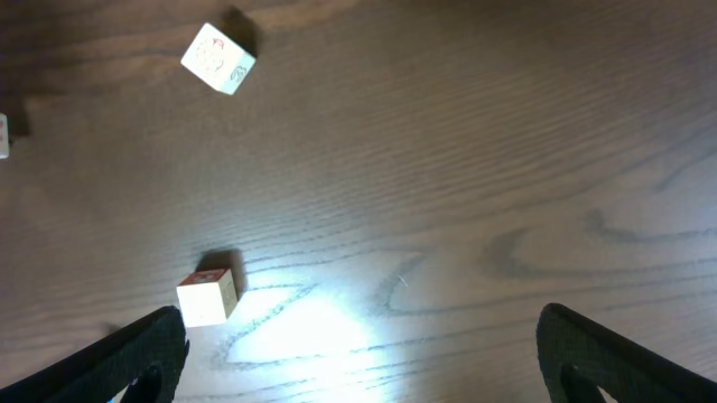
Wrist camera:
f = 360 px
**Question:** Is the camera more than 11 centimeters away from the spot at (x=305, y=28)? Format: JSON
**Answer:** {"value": true}

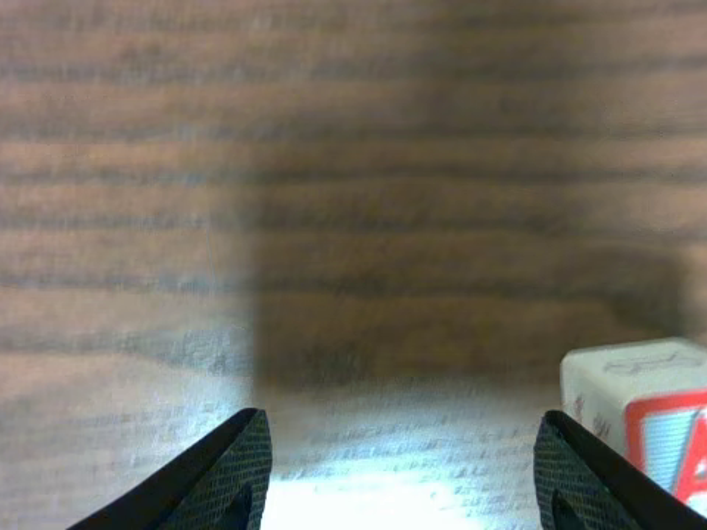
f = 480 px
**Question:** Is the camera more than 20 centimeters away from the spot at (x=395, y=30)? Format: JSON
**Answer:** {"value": false}

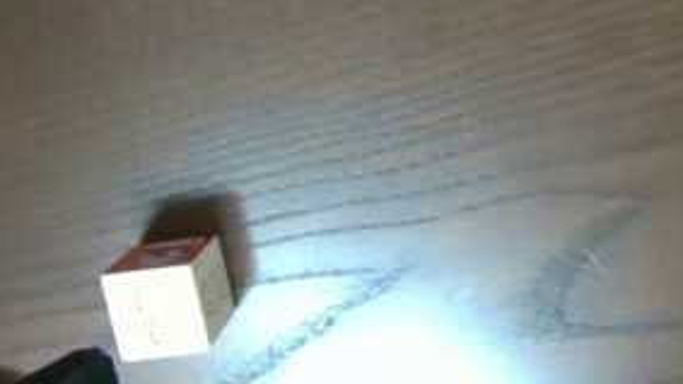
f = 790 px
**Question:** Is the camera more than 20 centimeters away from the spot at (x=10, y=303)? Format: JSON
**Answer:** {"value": true}

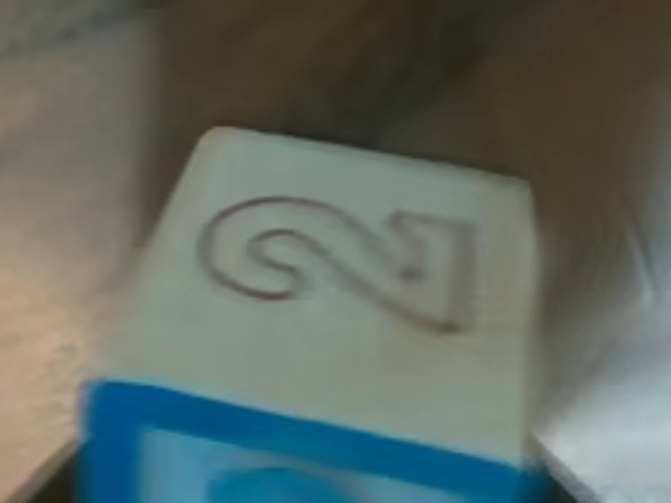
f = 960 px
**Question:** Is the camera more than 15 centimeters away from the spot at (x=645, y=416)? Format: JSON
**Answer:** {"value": false}

